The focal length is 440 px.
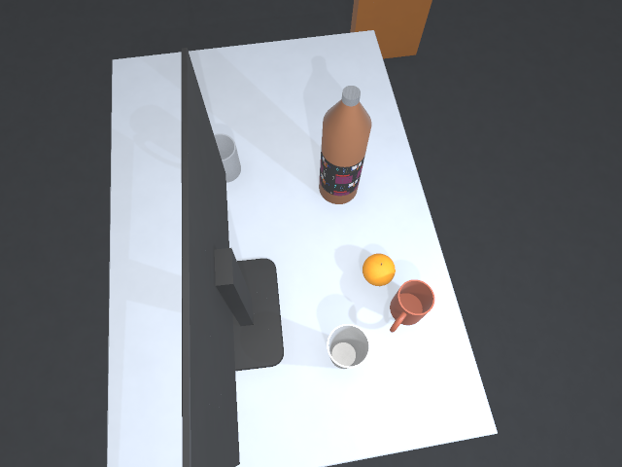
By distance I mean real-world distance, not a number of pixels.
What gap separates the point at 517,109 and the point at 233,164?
1.809 meters

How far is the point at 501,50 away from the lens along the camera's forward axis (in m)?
2.388

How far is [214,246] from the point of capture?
0.657 metres

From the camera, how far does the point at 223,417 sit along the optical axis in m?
0.584

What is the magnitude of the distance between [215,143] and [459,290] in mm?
1379

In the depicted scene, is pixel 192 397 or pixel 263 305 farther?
pixel 263 305

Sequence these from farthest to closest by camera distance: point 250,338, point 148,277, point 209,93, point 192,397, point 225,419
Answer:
point 209,93, point 148,277, point 250,338, point 225,419, point 192,397

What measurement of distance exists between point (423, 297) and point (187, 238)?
1.777 feet

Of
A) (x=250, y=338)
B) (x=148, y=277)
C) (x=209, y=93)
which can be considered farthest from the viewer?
(x=209, y=93)

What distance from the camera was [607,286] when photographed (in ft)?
6.110

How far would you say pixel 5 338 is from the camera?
1742 millimetres

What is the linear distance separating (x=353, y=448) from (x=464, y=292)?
119.6 centimetres

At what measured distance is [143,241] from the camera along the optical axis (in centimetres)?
94.9

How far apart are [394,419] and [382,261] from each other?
0.963 feet

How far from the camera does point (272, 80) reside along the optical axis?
3.714ft

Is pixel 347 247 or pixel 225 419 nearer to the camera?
pixel 225 419

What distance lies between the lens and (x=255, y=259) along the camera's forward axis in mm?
928

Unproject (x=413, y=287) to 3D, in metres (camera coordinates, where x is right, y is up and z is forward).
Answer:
(0.201, -0.106, 0.869)

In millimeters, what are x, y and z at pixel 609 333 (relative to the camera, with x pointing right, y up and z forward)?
(1201, -400, 1784)

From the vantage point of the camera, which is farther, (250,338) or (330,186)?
(330,186)

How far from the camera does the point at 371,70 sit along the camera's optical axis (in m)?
1.150

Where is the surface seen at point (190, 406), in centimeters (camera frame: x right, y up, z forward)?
(-11.4, -16.3, 41.9)

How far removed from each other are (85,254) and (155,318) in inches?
47.20
